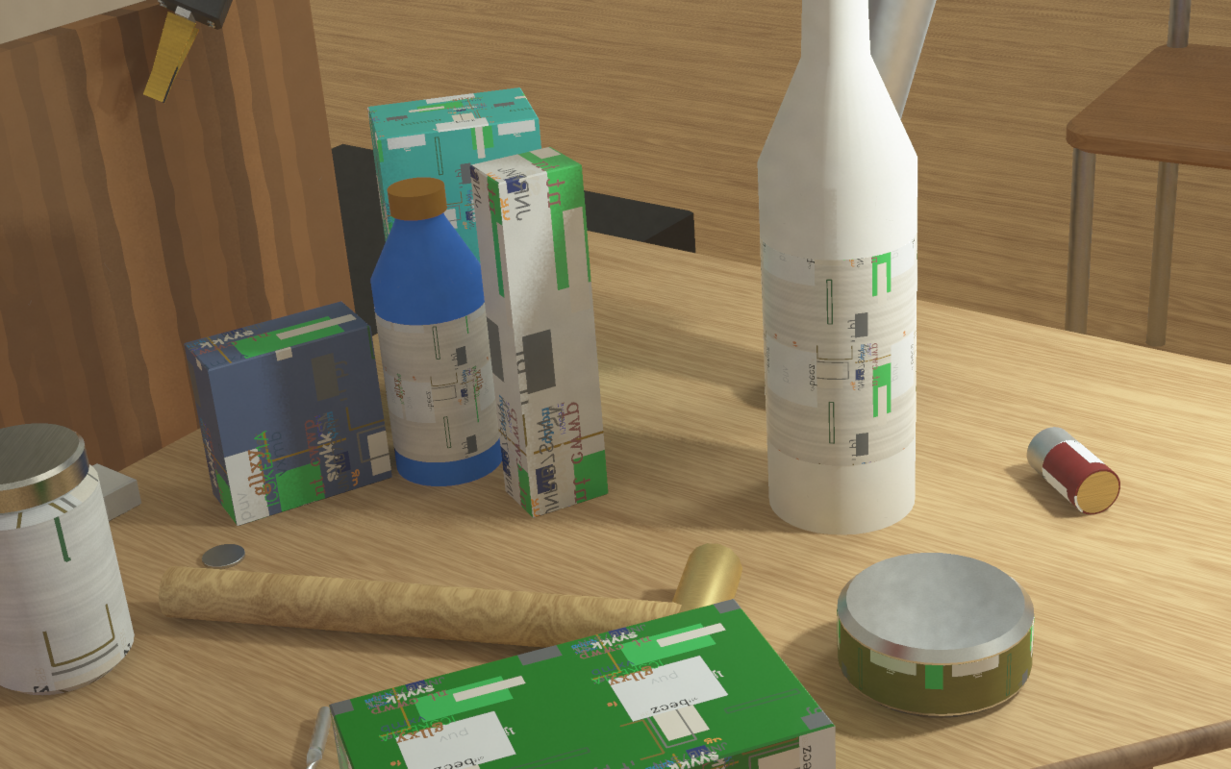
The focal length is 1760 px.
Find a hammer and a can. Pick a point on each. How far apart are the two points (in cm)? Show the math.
Hammer: at (434, 604), depth ≈ 81.5 cm
Can: at (935, 634), depth ≈ 74.5 cm
Offset in the image plane ≈ 22.0 cm
Depth offset = 81.5 - 74.5 = 7.0 cm
Distance = sqrt(offset in the image plane^2 + depth offset^2) = sqrt(22.0^2 + 7.0^2) = 23.1 cm
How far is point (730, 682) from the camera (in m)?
0.675
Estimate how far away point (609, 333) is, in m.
1.130
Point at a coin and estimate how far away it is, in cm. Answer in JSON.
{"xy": [223, 557], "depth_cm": 90.8}
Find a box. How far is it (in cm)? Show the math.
Pixel: (540, 328)
Edge pixels: (524, 152), (562, 508)
Size in pixels = sqrt((562 - 524)^2 + (508 - 152)^2) = 358 px
True size ≈ 19.0 cm
Distance = focal length * true size / size in pixels = 1760 * 19.0 / 358 = 93.4 cm
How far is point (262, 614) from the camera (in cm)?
83.6
